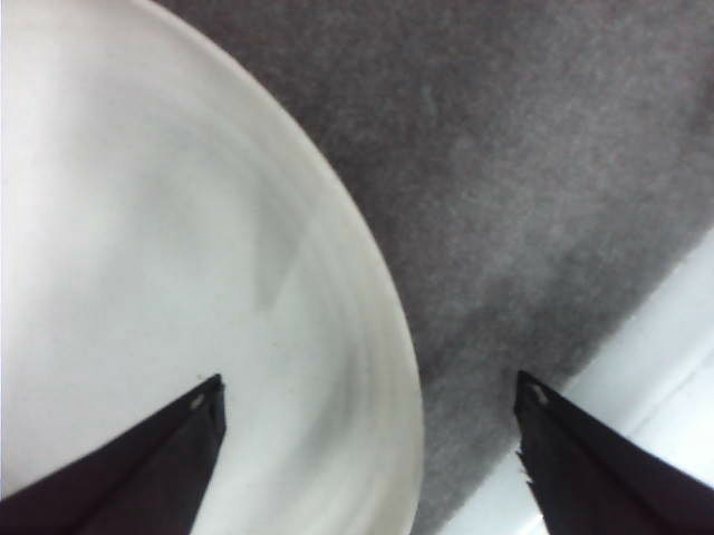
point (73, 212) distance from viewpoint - 140 mm.
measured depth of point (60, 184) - 137 mm.
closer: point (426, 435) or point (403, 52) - Point (403, 52).
